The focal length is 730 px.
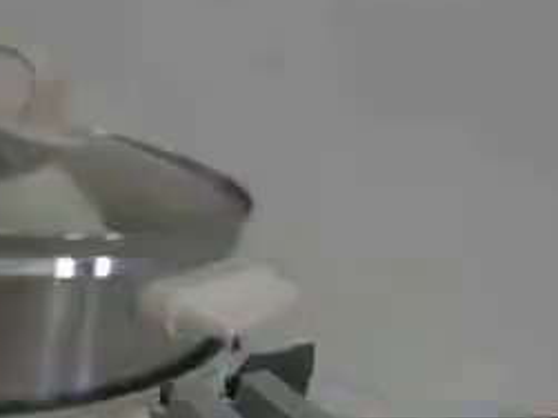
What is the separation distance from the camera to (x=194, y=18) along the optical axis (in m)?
0.759

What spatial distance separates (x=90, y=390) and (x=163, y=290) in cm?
4.9

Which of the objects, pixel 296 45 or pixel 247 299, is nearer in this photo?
pixel 247 299

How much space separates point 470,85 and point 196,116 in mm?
282

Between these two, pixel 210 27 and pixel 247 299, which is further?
pixel 210 27

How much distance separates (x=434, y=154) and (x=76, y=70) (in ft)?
1.295

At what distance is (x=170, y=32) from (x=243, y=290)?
18.76 inches

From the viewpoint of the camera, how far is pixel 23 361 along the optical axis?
308 millimetres

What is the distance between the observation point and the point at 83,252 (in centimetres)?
31.0

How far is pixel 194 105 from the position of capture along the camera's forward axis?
2.520 ft

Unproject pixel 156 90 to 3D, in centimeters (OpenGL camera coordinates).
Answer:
(-12.1, 12.3, -78.3)

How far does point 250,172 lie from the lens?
75.0 centimetres

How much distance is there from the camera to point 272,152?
2.425 ft

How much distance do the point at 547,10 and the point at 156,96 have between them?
1.326 feet

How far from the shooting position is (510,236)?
65.4 cm

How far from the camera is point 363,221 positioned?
70.7 cm

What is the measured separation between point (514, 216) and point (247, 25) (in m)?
0.324

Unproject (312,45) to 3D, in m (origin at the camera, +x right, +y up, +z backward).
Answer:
(0.034, 0.159, -0.711)

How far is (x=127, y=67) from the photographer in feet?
2.603

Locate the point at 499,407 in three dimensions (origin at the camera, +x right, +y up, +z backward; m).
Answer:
(0.213, -0.194, -0.684)
